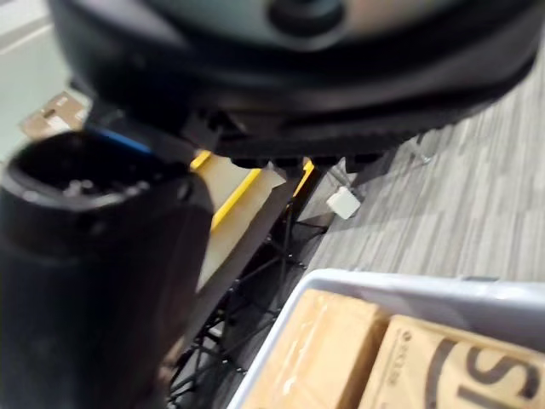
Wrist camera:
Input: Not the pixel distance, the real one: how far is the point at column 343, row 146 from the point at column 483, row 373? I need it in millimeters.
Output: 177 mm.
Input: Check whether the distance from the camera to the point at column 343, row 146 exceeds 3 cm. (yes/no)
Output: Yes.
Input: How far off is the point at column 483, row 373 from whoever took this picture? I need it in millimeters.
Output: 153 mm.
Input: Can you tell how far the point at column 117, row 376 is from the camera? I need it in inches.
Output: 2.1 in.
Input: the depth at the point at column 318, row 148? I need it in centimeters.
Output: 6.9 cm.
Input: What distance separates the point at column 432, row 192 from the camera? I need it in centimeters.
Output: 113.0 cm.
